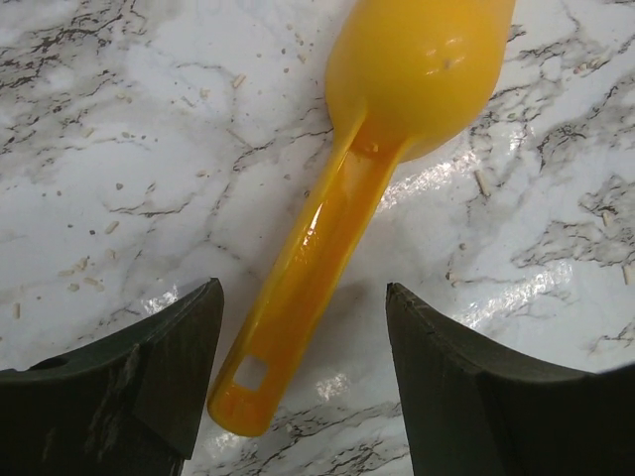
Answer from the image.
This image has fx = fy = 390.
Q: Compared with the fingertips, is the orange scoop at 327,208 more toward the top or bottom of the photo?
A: top
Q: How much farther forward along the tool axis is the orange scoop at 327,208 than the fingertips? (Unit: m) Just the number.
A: 0.018
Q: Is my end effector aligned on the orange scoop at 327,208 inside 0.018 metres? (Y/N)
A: N
